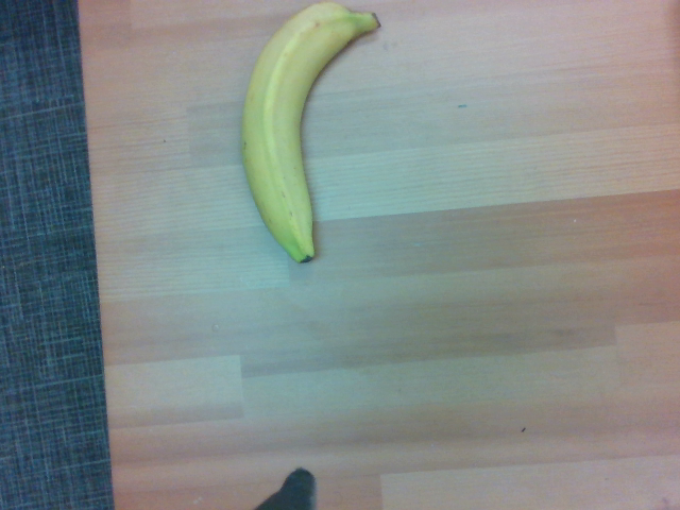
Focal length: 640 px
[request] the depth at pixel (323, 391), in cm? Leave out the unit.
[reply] 43
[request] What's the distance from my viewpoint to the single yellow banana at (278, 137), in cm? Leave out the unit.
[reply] 41
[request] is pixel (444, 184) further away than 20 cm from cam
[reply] Yes
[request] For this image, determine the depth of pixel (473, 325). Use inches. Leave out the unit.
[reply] 17
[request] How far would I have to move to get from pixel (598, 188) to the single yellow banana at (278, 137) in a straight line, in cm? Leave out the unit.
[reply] 21
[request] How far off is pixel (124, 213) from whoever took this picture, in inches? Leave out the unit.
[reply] 17
